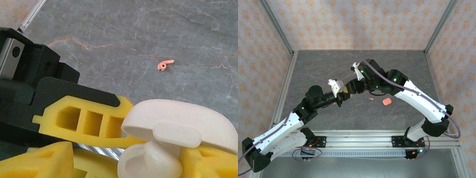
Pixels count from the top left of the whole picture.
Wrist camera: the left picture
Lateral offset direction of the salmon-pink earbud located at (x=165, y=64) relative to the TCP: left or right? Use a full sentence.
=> The lateral correction needed for the salmon-pink earbud located at (x=165, y=64) is to the right.
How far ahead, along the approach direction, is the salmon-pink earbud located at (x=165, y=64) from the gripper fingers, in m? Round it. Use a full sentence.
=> Along the gripper's pointing direction, the salmon-pink earbud located at (x=165, y=64) lies ahead of the fingertips by 0.32 meters.
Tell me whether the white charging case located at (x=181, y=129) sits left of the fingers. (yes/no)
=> No
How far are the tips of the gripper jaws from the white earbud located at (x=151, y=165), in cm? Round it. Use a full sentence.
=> The separation between the fingertips and the white earbud located at (x=151, y=165) measures 1 centimeter.
